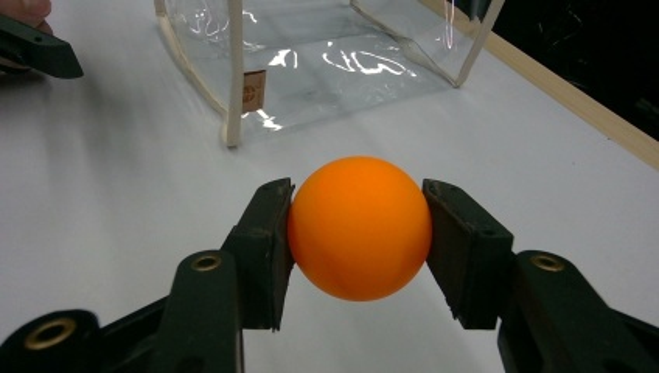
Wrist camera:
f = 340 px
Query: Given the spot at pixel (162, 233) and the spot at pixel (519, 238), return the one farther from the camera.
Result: The spot at pixel (519, 238)
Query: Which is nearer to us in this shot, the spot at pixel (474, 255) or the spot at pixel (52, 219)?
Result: The spot at pixel (474, 255)
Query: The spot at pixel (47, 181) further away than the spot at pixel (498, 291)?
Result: Yes
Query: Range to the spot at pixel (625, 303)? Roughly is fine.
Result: 215 millimeters
